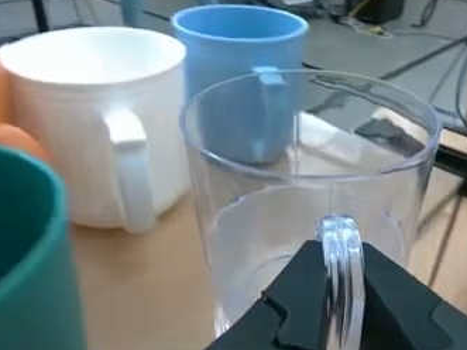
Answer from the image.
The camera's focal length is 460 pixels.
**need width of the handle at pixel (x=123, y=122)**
Roughly 13 mm.

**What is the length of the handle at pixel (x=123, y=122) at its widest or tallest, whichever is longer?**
Roughly 54 mm.

